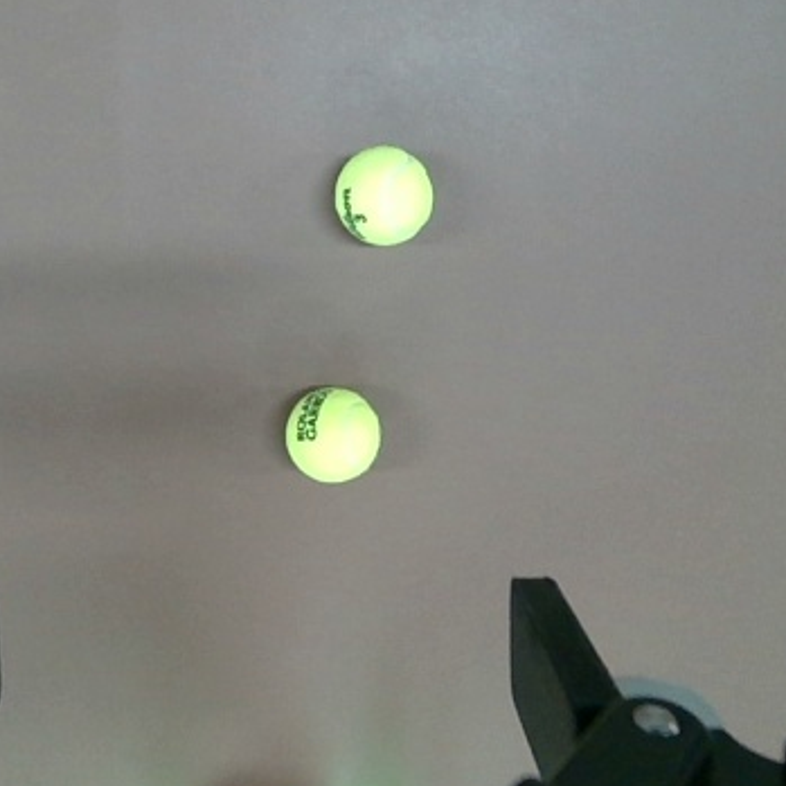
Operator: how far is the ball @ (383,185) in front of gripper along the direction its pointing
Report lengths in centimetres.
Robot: 42.3cm
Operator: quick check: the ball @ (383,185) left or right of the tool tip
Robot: right
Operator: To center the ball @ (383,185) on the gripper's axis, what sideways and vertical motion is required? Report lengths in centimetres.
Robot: 6.2cm to the right; 7.2cm up
